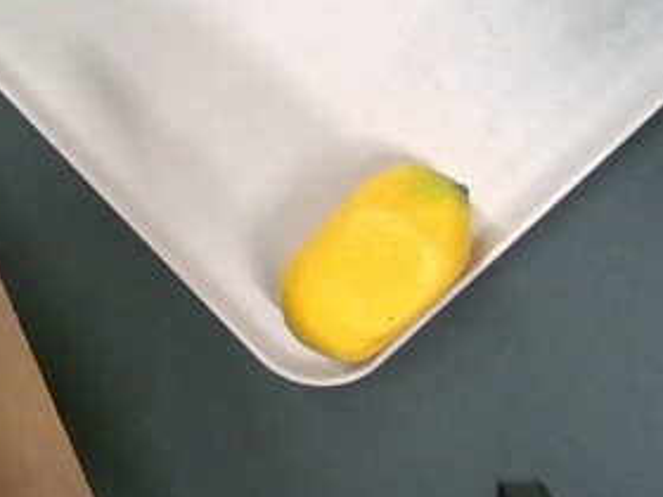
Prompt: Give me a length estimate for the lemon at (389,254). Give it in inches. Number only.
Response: 3.1

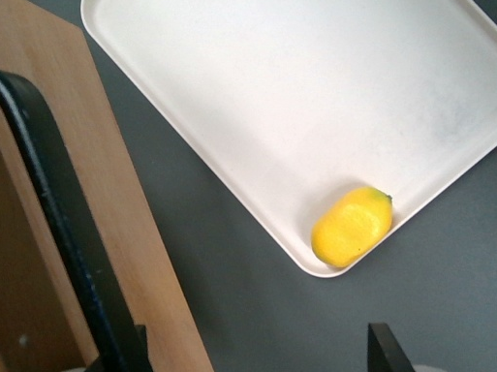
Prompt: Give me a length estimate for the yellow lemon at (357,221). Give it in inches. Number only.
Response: 3.2

